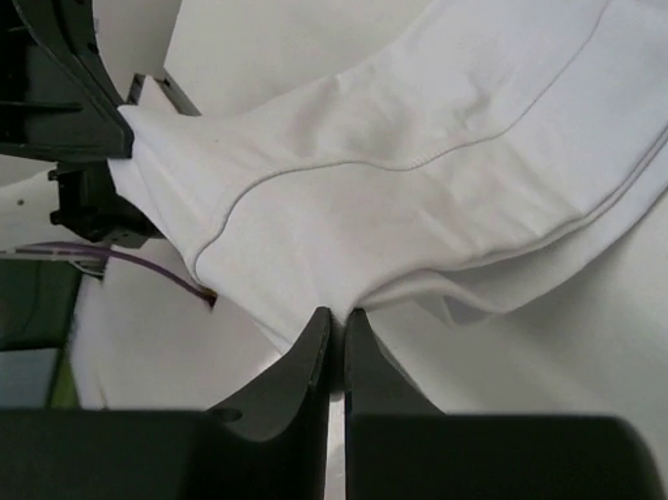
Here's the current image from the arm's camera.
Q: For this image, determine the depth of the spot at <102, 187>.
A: around 507 mm
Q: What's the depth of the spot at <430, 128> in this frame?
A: around 296 mm
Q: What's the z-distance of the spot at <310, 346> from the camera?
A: around 111 mm
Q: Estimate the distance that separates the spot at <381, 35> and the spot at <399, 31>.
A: around 20 mm
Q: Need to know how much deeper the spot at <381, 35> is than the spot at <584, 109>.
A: around 136 mm
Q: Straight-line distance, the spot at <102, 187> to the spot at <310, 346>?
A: around 459 mm
